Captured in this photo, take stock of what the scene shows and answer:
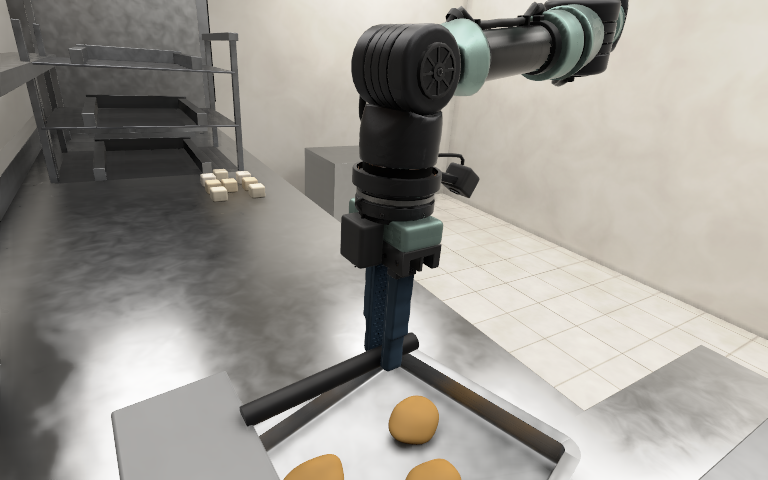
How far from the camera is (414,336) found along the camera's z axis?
16.25 inches

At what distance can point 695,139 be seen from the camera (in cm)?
280.3

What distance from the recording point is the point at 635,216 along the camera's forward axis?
321.3 cm

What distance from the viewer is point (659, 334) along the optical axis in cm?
260.9

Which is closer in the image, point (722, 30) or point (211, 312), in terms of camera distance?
point (211, 312)

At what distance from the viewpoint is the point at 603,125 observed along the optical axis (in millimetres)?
3320

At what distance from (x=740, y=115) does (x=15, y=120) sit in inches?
185.01

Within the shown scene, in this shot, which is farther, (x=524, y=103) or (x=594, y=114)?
(x=524, y=103)

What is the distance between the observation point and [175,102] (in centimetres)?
221.4

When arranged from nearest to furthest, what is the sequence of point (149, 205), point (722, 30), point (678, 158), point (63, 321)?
point (63, 321), point (149, 205), point (722, 30), point (678, 158)

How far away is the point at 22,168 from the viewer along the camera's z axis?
64.33 inches

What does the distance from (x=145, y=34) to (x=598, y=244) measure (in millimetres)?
3560

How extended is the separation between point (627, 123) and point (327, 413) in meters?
3.35

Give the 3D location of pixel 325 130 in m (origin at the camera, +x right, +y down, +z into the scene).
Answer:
(-0.562, -1.053, 4.062)

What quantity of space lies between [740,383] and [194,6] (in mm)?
3024

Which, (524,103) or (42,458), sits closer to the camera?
(42,458)

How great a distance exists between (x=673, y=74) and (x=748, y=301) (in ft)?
5.12

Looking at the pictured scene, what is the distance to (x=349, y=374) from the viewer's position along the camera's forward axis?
1.219 feet

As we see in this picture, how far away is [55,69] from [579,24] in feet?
8.77

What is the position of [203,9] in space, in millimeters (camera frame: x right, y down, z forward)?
(-1116, -1425, 2613)

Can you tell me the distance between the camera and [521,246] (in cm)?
376.2

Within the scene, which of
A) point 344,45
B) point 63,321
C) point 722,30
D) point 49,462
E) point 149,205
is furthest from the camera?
point 344,45

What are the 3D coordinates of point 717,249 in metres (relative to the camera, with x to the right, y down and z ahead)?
(2.201, 0.063, 2.789)
